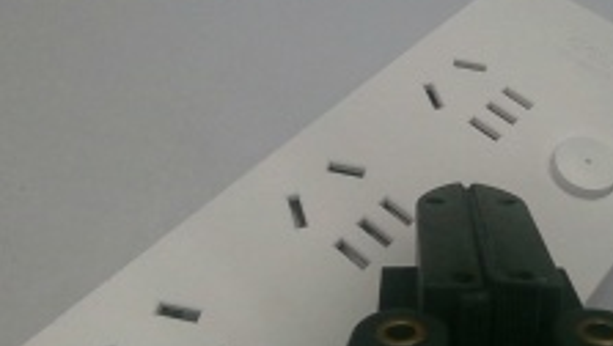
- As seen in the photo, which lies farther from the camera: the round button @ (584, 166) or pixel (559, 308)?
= round button @ (584, 166)
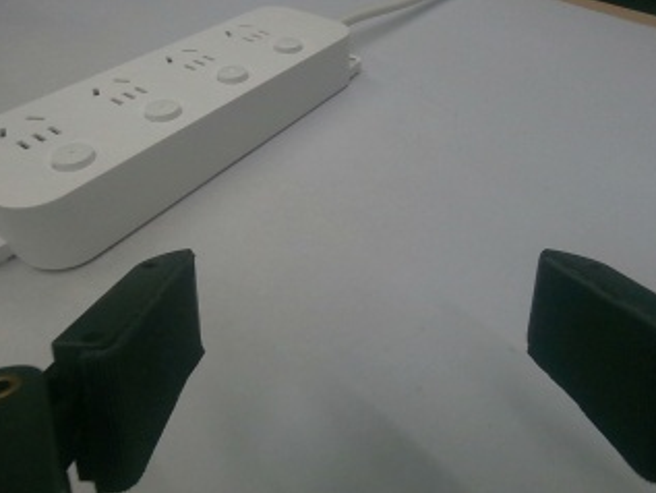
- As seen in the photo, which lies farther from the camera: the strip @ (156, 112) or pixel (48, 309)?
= strip @ (156, 112)
